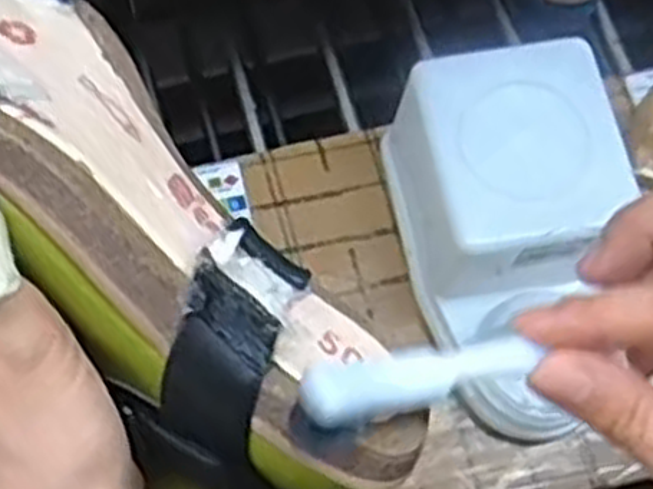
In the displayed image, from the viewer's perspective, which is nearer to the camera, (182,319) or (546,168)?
(182,319)

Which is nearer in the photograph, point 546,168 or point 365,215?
point 546,168

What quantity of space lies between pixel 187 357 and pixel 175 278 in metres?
0.021

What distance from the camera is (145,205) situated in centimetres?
25.6

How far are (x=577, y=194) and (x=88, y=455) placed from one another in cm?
32.7

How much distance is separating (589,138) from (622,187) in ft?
0.096

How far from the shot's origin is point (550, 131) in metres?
0.524

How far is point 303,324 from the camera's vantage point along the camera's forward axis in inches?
11.00

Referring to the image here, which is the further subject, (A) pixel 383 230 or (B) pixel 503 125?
(A) pixel 383 230

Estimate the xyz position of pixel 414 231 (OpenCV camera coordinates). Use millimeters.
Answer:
(50, -8, 597)

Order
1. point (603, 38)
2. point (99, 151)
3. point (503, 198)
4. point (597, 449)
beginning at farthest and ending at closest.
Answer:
point (603, 38), point (597, 449), point (503, 198), point (99, 151)

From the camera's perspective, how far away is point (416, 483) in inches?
22.23

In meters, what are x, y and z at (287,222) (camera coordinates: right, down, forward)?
(-0.023, -0.013, 0.607)

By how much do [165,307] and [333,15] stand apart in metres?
0.947

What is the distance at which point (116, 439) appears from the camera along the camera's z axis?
0.263 meters

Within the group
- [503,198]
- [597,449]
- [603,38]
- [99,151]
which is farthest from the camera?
[603,38]

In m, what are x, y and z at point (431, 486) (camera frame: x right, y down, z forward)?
(0.056, 0.131, 0.565)

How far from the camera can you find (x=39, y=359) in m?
0.243

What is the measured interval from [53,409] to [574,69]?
0.374 meters

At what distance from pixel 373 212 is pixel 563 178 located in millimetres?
133

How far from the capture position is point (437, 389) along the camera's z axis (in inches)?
9.68

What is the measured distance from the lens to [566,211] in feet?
1.675

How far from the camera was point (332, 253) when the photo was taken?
60.2 cm
